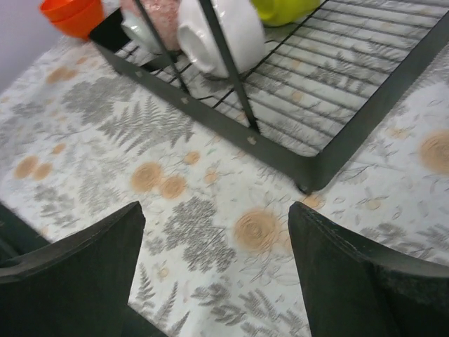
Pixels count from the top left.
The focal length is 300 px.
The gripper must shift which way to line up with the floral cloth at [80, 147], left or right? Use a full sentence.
To grasp the floral cloth, the jaws have to slide left.
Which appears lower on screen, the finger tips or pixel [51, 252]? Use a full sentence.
Pixel [51, 252] is lower in the frame.
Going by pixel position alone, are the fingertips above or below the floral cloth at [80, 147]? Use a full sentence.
The fingertips appear below the floral cloth at [80, 147] in the photo.
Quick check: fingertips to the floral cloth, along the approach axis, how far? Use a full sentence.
Counting only the direction the gripper points, the floral cloth is ahead of the jaw tips by 211 millimeters.
